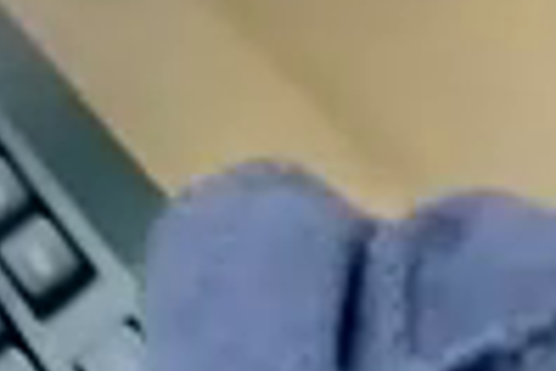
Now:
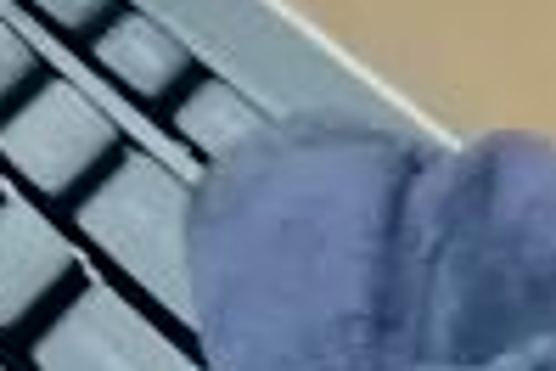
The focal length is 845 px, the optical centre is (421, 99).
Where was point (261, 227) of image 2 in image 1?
moved
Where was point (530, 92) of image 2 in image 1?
out of view
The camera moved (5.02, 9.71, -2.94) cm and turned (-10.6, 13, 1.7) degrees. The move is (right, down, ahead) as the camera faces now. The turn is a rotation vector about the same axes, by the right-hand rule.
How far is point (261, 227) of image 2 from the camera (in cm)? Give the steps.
Same point in image 1: it moved, so can't triangulate
Depth ≈ 9.9 cm
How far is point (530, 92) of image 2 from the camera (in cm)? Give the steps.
Same point in image 1: out of view, so can't triangulate
Depth ≈ 17.8 cm
